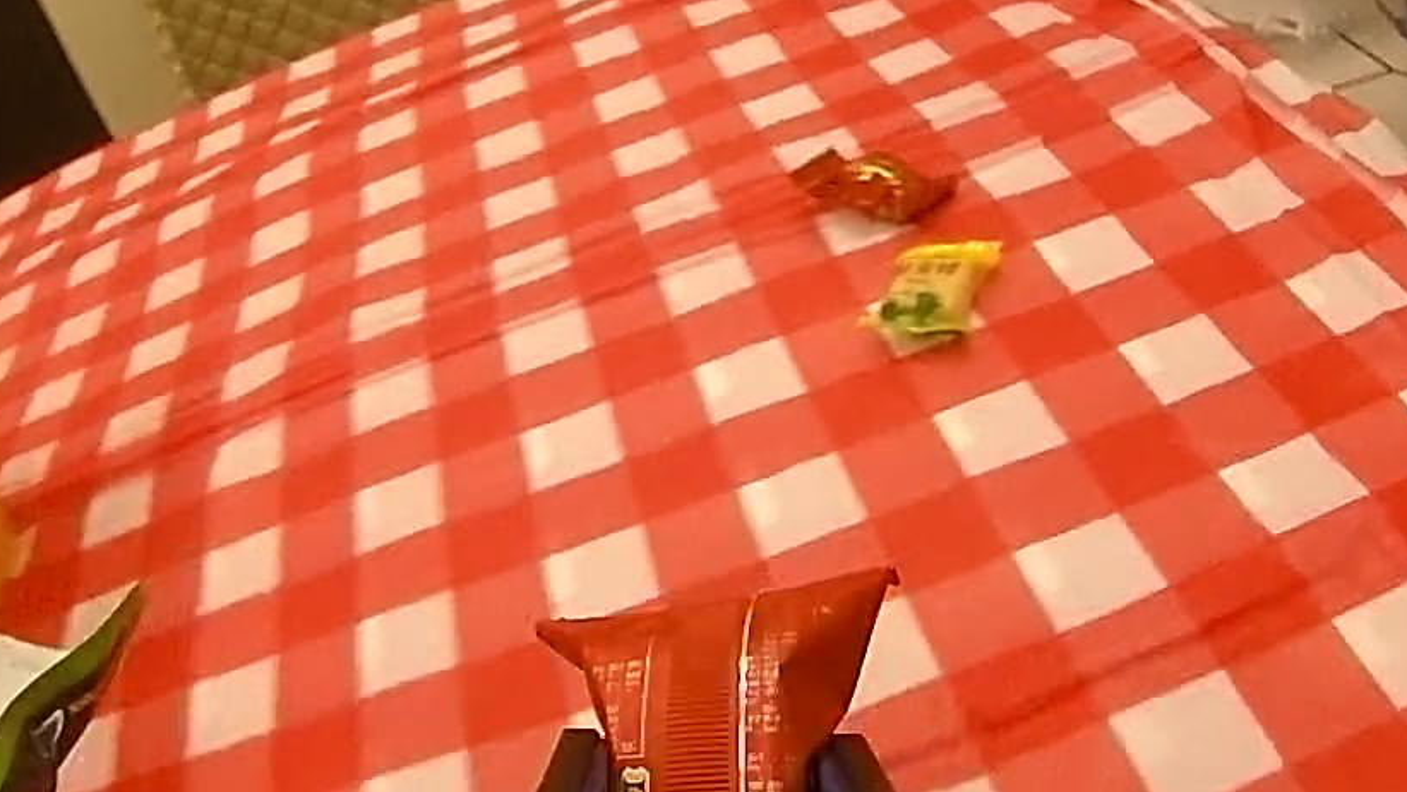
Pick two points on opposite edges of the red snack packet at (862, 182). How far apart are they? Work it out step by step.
True size ≈ 4.9 cm
Edge pixels: (799, 165), (942, 204)
Size in pixels = √((942 - 799)² + (204 - 165)²) = 148 px
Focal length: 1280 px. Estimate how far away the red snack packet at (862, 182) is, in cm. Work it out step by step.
Distance from the camera = focal length × true size / size in pixels = 1280 × 4.9 / 148 = 42.4 cm
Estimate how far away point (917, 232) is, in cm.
40.2
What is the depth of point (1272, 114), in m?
0.394
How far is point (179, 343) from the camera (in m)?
0.500
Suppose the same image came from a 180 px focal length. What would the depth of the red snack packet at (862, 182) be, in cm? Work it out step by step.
Distance from the camera = focal length × true size / size in pixels = 180 × 4.9 / 148 = 6.0 cm
